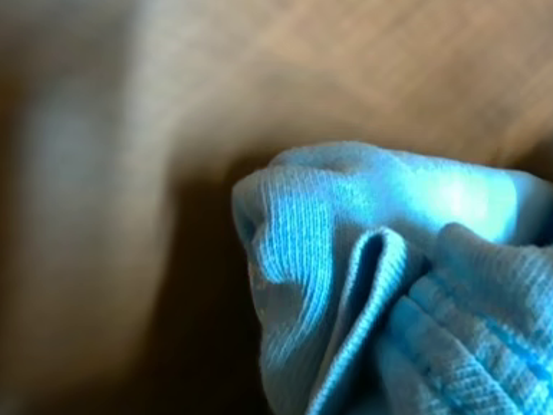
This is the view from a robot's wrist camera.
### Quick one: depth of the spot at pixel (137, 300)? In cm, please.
About 9 cm from the camera.

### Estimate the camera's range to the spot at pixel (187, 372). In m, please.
0.10 m or so.

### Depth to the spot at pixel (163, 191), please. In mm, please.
I'd estimate 89 mm.

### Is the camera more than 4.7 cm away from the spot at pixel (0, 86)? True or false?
true

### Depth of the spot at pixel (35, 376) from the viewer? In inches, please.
The spot at pixel (35, 376) sits about 3 in away.

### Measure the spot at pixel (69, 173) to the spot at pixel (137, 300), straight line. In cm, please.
Close to 3 cm.

